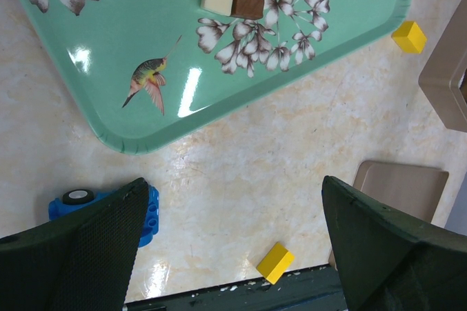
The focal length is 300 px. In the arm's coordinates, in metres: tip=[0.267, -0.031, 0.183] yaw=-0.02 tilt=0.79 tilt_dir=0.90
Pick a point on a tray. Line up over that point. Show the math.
Tray: pixel (109, 36)
Spot straight below the gripper: (145, 126)
Gap right in the image ≈ -0.026 m
Gap up in the image ≈ 0.080 m
Image right, in the arm's axes = (cos(yaw), sin(yaw)) = (cos(-0.02), sin(-0.02)) = (1.000, -0.020)
Image up, in the arm's axes = (-sin(yaw), cos(yaw)) = (0.020, 1.000)
Move = gap right × image right + gap up × image up = -0.026 × (1.000, -0.020) + 0.080 × (0.020, 1.000) = (-0.024, 0.081) m
Goal = tip + move = (0.267, -0.031) + (-0.024, 0.081) = (0.243, 0.050) m
Length of the move = √((-0.024)² + 0.081²) = 0.084 m
Lined up before the move (within 0.02 m)? 0.084 ≥ 0.02, so no
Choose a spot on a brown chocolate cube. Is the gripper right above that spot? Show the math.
Brown chocolate cube: pixel (247, 4)
Spot straight below the gripper: (145, 126)
Gap right in the image ≈ 0.100 m
Gap up in the image ≈ 0.113 m
Image right, in the arm's axes = (cos(yaw), sin(yaw)) = (cos(-0.02), sin(-0.02)) = (1.000, -0.020)
Image up, in the arm's axes = (-sin(yaw), cos(yaw)) = (0.020, 1.000)
Move = gap right × image right + gap up × image up = 0.100 × (1.000, -0.020) + 0.113 × (0.020, 1.000) = (0.102, 0.111) m
Goal = tip + move = (0.267, -0.031) + (0.102, 0.111) = (0.369, 0.080) m
Length of the move = √(0.102² + 0.111²) = 0.151 m
Lined up (within 0.02 m)? 0.151 ≥ 0.02, so no
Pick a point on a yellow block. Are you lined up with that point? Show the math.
Yellow block: pixel (278, 259)
Spot straight below the gripper: (145, 126)
Gap right in the image ≈ 0.171 m
Gap up in the image ≈ -0.210 m
Image right, in the arm's axes = (cos(yaw), sin(yaw)) = (cos(-0.02), sin(-0.02)) = (1.000, -0.020)
Image up, in the arm's axes = (-sin(yaw), cos(yaw)) = (0.020, 1.000)
Move = gap right × image right + gap up × image up = 0.171 × (1.000, -0.020) + (-0.210) × (0.020, 1.000) = (0.167, -0.213) m
Goal = tip + move = (0.267, -0.031) + (0.167, -0.213) = (0.434, -0.244) m
Length of the move = √(0.167² + (-0.213)²) = 0.271 m
Lined up (within 0.02 m)? 0.271 ≥ 0.02, so no
